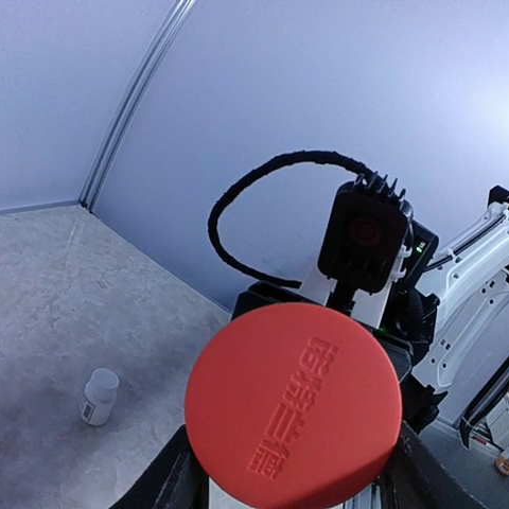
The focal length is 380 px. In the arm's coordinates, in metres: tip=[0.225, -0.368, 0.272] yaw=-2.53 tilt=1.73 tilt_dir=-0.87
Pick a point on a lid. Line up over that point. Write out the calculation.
Lid: at (294, 398)
Going straight down, the gripper lands at: (292, 440)
Gap right in the picture ≈ -0.009 m
Gap up in the picture ≈ -0.008 m (as if seen from straight overhead; perspective puts the point's pixel above the landing spot)
Picture right, in the arm's axes = (cos(yaw), sin(yaw)) = (cos(-2.53), sin(-2.53)) = (-0.819, -0.574)
Picture up, in the arm's axes = (-sin(yaw), cos(yaw)) = (0.574, -0.819)
Move = gap right × picture right + gap up × picture up = -0.009 × (-0.819, -0.574) + (-0.008) × (0.574, -0.819) = (0.003, 0.012) m
New position = tip + move = (0.225, -0.368) + (0.003, 0.012) = (0.228, -0.356) m
Length of the move = √(0.003² + 0.012²) = 0.012 m
Lined up before moving (within 0.02 m)? 0.012 < 0.02, so yes
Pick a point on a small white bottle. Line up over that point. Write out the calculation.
Small white bottle: at (99, 398)
Going straight down, the gripper lands at: (292, 440)
Gap right in the picture ≈ -0.092 m
Gap up in the picture ≈ 0.188 m
Picture right, in the arm's axes = (cos(yaw), sin(yaw)) = (cos(-2.53), sin(-2.53)) = (-0.819, -0.574)
Picture up, in the arm's axes = (-sin(yaw), cos(yaw)) = (0.574, -0.819)
Move = gap right × picture right + gap up × picture up = -0.092 × (-0.819, -0.574) + 0.188 × (0.574, -0.819) = (0.183, -0.101) m
New position = tip + move = (0.225, -0.368) + (0.183, -0.101) = (0.408, -0.469) m
Length of the move = √(0.183² + (-0.101)²) = 0.209 m
Lined up before moving (within 0.02 m)? 0.209 ≥ 0.02, so no
